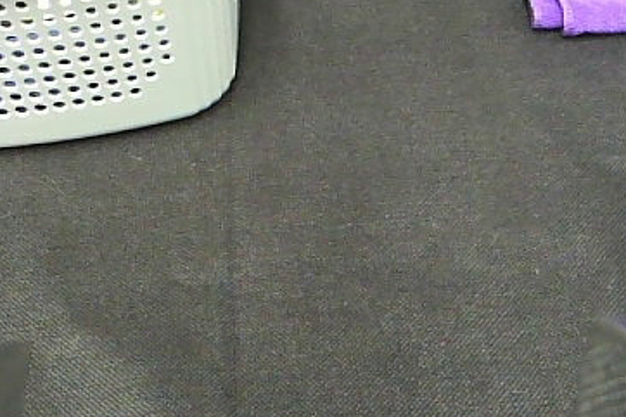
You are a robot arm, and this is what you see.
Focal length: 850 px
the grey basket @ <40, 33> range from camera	415 millimetres
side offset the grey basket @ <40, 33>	left: 94 millimetres
